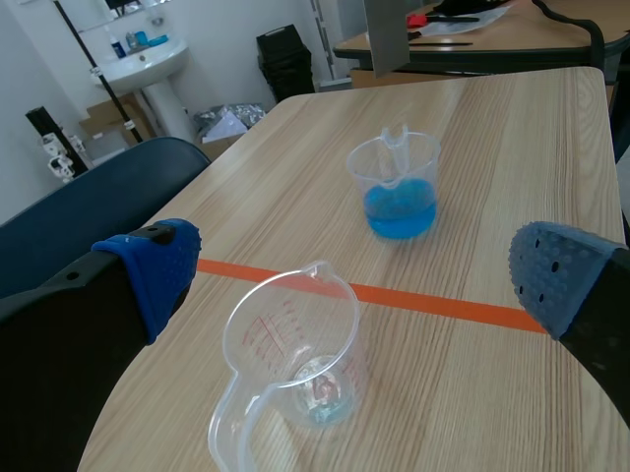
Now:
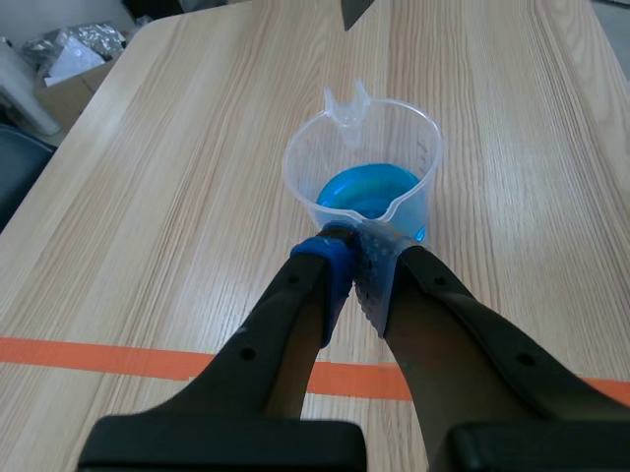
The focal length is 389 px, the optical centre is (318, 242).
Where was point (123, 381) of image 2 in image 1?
[223, 279]
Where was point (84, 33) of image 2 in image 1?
[239, 110]
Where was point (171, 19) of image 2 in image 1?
[305, 95]
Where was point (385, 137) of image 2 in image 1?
[415, 158]
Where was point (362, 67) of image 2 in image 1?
[426, 132]
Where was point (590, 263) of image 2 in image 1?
hidden
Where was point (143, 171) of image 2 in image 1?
[263, 177]
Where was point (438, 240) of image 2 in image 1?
[442, 229]
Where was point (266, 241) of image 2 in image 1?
[330, 220]
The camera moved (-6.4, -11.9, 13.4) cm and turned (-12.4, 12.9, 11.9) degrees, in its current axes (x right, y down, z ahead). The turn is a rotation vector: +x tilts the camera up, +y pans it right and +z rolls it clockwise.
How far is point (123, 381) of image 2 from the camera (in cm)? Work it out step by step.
Match in image 1: (223, 279)
Lens distortion: small
Without the rotation = (223, 279) rotated by (12.4, -12.9, -11.9) degrees = (126, 224)
Disparity in y = 224 - 381 = -157 px
Pixels from centre = 224 - 242 = -18 px
Depth = (focal length · move down - pixels from centre · move ahead) / disparity = (389 · (-11.9) - (-18) · 13.4) / (-157) = (-4629.1 - (-241.2)) / (-157) = -4387.9 / (-157) = 27.9 cm
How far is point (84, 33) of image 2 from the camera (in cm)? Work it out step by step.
Match in image 1: (239, 110)
Lens distortion: small
Without the rotation = (239, 110) rotated by (12.4, -12.9, -11.9) degrees = (86, 24)
Disparity in y = 24 - 33 = -9 px, too small to triangulate
Depth ≈ 194.3 cm
